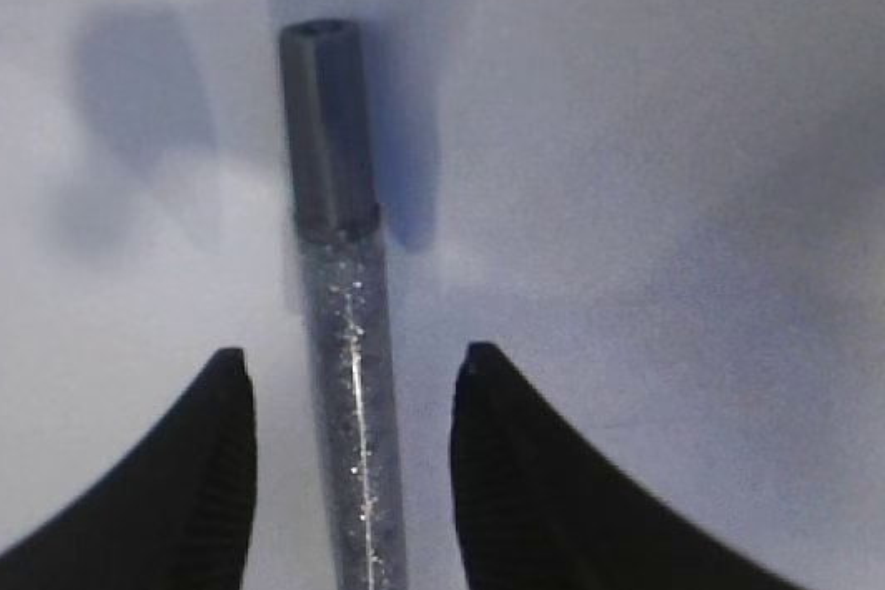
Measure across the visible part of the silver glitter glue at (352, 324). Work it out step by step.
Actual size ≈ 1.5 cm
Edges: (306, 329), (389, 321)
Size in pixels = √((389 - 306)² + (329 - 321)²) = 83 px
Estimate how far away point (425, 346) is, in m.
0.146
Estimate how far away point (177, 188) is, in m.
0.136
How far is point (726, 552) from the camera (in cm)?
7.0
